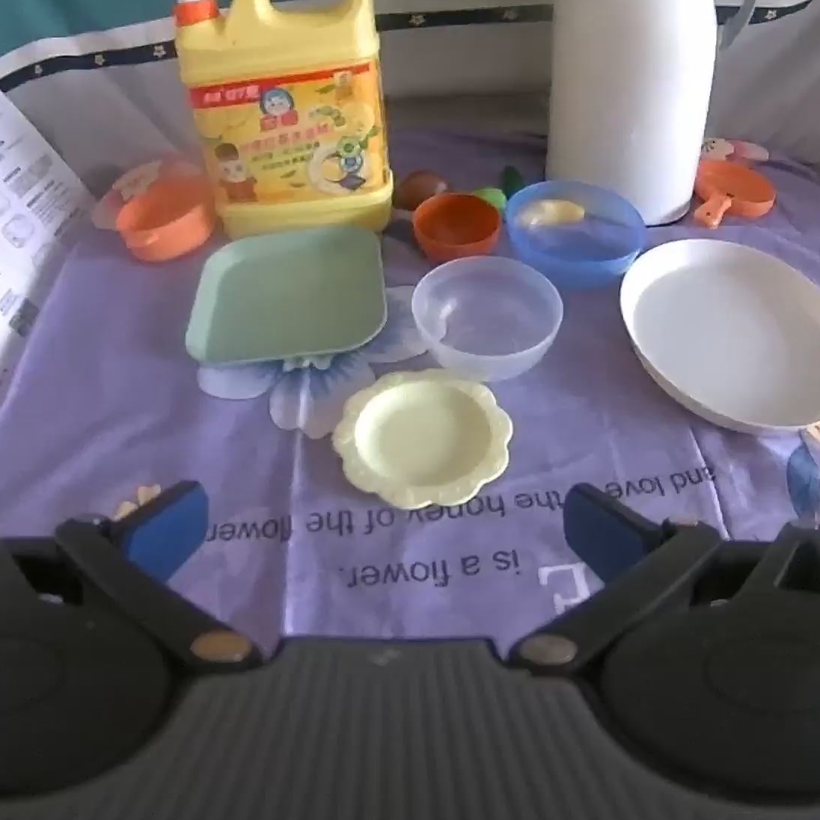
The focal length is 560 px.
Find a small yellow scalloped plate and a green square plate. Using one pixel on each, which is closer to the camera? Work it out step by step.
Small yellow scalloped plate: at (417, 440), depth ≈ 31.5 cm
Green square plate: at (301, 291), depth ≈ 41.6 cm
Comparison: 31.5 < 41.6
Closer: small yellow scalloped plate
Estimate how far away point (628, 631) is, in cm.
6.2
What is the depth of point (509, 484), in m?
0.288
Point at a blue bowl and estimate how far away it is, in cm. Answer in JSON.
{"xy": [571, 244], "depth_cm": 42.5}
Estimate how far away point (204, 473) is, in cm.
31.3
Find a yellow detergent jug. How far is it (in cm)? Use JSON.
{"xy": [284, 89], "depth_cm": 36.5}
